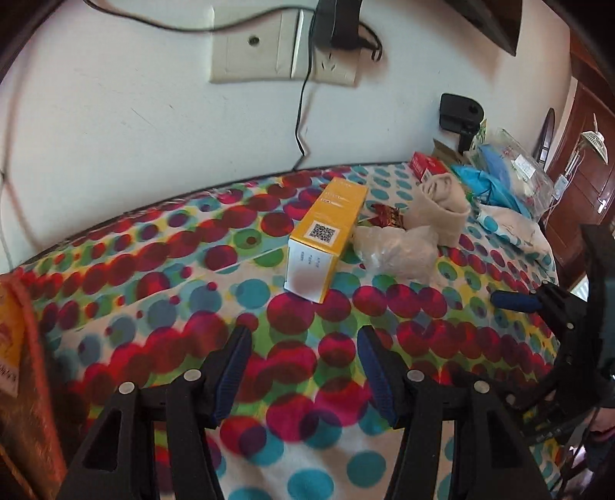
Which object lies further away from the lens, the surface at <391, 76> or the surface at <433, 333>?
=> The surface at <391, 76>.
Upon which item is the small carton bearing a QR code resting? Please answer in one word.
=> Tablecloth
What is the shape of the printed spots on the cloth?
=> Round, like circles.
Please report the distance between the lens and the surface at <344, 186>. Report lengths in centimeters.
=> About 17.3 centimetres.
Nearer to camera: the surface at <155, 170>, or the surface at <306, 221>?
=> The surface at <306, 221>.
Let me know the depth of the yellow box near <327, 239>. Report lengths in centimeters.
=> About 13.4 centimetres.
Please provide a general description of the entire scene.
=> The scene shows a surface covered with a multicoloured, dotted cloth beside a white wall fitted with electrical sockets and cables. A carton, a crumpled translucent plastic item and an assortment of other objects lie on the surface. Black gripper fingers are visible in the foreground, with another black mechanical device at the right and a brown door in the background.
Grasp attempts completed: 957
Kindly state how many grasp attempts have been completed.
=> 957 grasp attempts
